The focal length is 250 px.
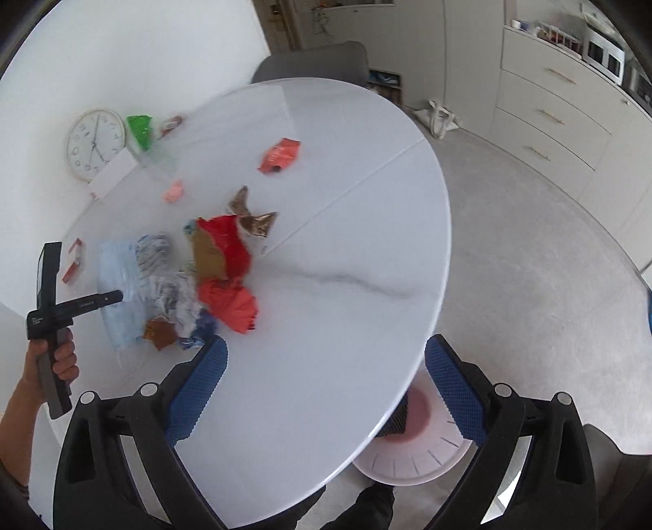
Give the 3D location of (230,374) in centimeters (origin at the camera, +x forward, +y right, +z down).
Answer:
(23.7, -10.0, 11.2)

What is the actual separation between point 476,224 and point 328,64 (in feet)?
3.29

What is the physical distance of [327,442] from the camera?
18.9cm

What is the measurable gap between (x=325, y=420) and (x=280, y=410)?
4.4cm

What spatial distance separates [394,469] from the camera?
37.8 centimetres

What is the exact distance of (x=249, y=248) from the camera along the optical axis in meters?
0.29

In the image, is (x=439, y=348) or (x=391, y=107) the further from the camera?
(x=391, y=107)

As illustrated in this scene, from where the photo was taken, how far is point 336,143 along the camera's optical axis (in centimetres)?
39.1

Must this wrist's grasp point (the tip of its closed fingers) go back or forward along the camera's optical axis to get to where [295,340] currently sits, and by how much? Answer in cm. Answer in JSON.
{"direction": "forward", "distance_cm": 11.4}

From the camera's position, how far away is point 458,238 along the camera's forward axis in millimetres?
1089

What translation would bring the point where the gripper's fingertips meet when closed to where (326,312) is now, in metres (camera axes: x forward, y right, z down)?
(0.122, 0.000, 0.008)

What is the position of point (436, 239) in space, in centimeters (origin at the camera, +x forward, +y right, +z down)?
(26.7, 12.7, -3.4)

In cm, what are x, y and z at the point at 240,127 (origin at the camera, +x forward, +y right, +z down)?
(51.2, -20.5, -33.8)

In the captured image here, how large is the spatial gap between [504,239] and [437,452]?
3.528ft

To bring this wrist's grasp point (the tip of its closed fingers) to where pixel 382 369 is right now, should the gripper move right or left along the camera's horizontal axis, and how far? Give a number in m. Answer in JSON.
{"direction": "right", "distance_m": 0.051}

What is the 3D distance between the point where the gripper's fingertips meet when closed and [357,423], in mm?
124

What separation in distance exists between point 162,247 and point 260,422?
30.2cm

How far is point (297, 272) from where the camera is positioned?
28.2 cm

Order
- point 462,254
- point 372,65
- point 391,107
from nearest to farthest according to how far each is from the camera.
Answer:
point 391,107, point 462,254, point 372,65

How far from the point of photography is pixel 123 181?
0.58 m

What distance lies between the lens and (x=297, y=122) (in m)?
0.46

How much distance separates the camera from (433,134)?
58.84 inches

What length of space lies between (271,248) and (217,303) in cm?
10.5

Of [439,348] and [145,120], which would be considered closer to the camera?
[439,348]

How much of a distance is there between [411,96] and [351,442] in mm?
2187

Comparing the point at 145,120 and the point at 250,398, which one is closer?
the point at 250,398

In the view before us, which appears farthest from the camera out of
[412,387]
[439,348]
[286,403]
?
[412,387]
